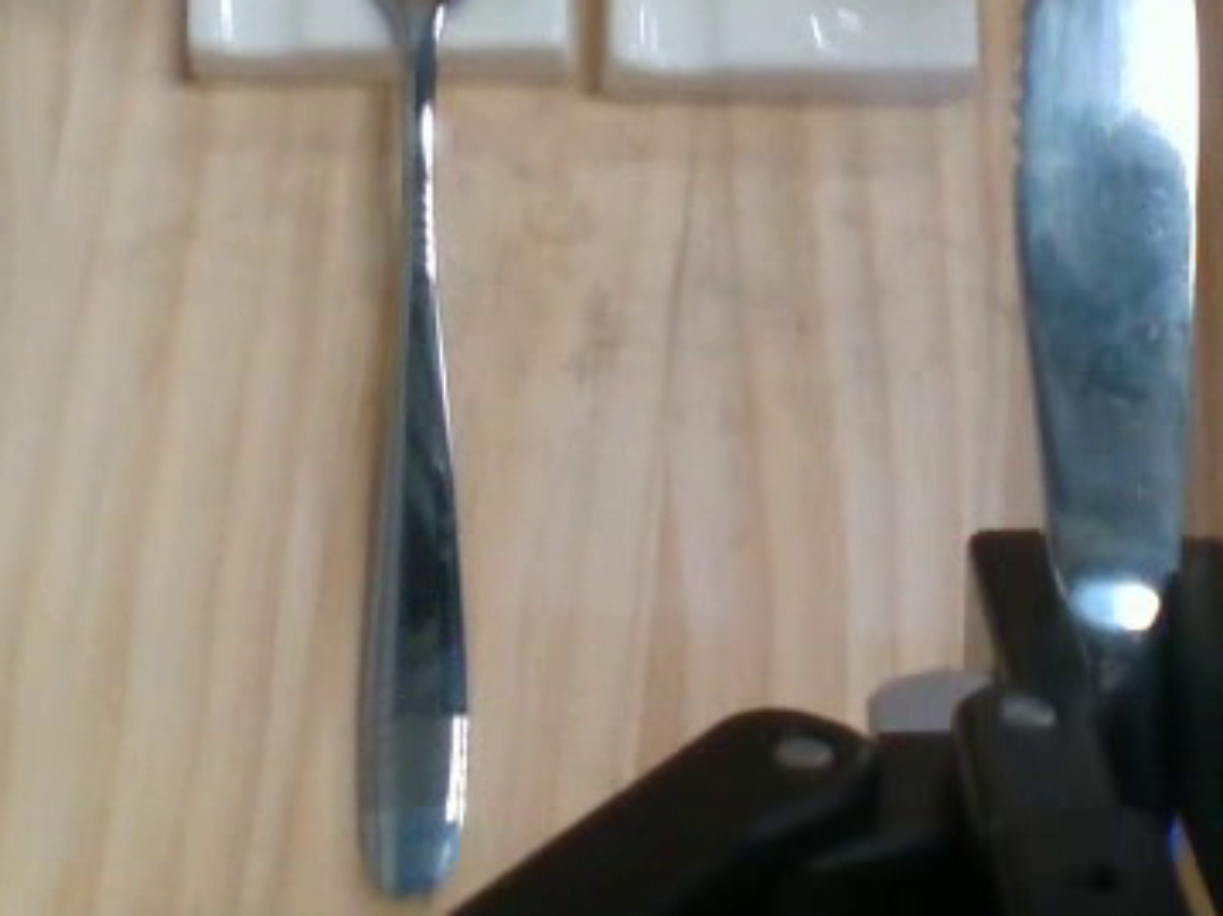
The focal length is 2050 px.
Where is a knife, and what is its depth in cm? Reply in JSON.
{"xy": [1108, 148], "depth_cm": 16.9}
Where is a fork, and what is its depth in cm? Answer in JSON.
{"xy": [420, 284], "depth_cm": 39.9}
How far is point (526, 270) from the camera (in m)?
0.409
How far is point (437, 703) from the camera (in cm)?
38.3
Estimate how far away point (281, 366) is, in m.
0.401
